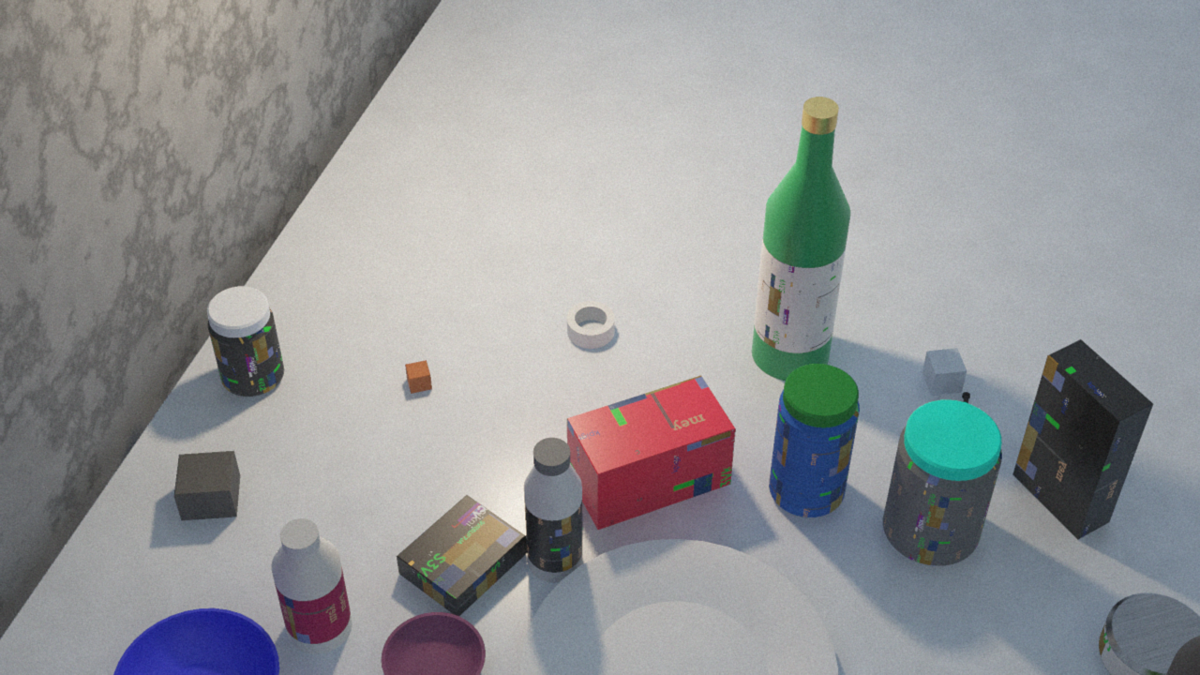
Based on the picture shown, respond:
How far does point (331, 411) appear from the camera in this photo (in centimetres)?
152.1

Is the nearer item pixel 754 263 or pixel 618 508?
pixel 618 508

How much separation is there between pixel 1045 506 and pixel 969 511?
0.135 m

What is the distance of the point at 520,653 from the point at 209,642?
0.257 m

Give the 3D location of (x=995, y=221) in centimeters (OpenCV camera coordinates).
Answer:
(41.9, -12.3, 170.8)

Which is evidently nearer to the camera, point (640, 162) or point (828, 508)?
point (828, 508)

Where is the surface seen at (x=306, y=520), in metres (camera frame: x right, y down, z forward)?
(-0.232, 0.145, 1.270)

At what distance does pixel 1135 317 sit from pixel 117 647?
3.326 feet

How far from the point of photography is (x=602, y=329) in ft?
5.149

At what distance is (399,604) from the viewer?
4.492 feet

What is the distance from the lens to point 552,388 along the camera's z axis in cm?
154.1

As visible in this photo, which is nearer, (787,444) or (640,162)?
(787,444)

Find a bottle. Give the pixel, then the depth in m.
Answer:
(802, 252), 1.427 m

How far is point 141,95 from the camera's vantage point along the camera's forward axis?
141.1cm

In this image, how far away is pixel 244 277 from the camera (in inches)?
66.61

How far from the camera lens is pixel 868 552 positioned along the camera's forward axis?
4.616 feet

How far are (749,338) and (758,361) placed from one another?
40mm

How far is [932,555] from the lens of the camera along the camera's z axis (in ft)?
4.528

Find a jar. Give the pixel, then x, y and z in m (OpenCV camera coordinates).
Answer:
(814, 440), at (0.180, 0.086, 1.351)
